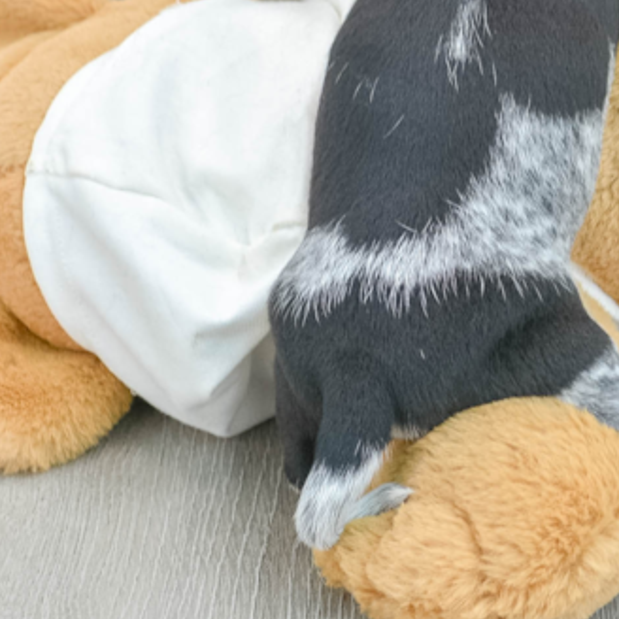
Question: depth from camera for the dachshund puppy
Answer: About 25.1 inches.

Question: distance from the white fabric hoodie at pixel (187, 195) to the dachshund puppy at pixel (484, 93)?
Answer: About 5.0 inches.

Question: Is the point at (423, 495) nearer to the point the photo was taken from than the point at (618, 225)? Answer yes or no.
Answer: Yes.

